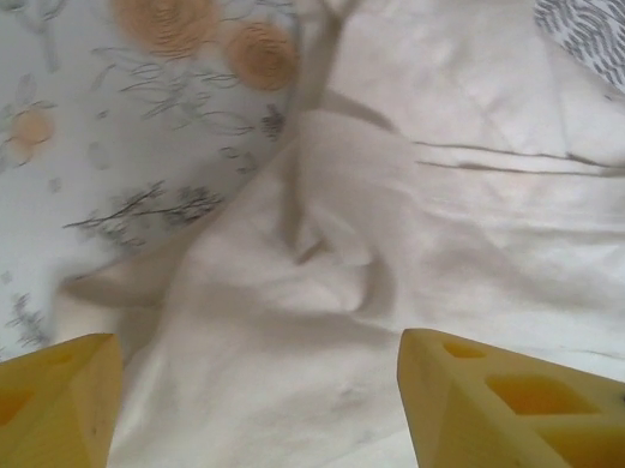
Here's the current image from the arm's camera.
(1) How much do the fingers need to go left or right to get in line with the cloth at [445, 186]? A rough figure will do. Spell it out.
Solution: Right: seven centimetres.
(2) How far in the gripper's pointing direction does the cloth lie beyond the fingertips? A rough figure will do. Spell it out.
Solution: Nine centimetres.
